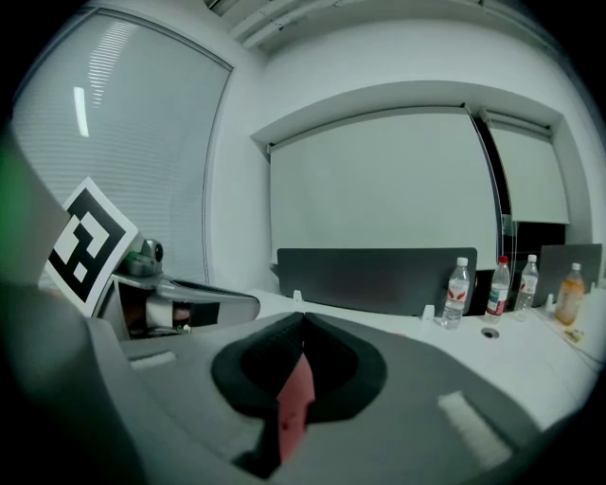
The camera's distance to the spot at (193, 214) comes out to 56.5 cm.
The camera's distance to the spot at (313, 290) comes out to 59.7 cm.
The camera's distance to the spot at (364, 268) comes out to 48.6 cm.
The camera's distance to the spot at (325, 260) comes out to 56.0 cm.
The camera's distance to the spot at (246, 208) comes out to 81.8 cm.
